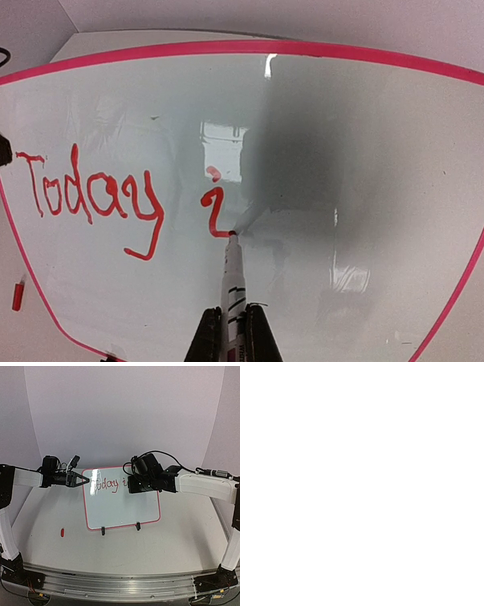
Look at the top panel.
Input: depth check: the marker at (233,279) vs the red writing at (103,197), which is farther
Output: red writing
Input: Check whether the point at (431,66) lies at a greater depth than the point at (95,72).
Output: no
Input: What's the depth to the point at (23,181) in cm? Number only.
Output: 16.3
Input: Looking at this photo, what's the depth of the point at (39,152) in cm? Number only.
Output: 15.0
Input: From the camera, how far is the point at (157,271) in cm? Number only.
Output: 16.5
